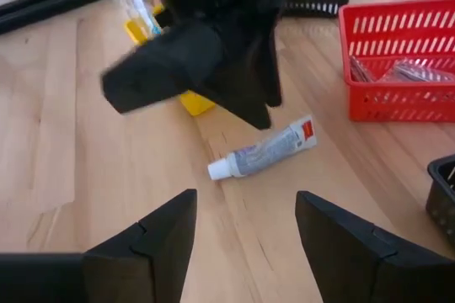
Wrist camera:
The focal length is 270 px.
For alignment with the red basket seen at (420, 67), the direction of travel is right.
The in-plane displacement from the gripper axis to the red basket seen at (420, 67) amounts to 18.3 cm to the right and 4.1 cm up.
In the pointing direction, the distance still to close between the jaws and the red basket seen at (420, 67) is 18.7 cm.
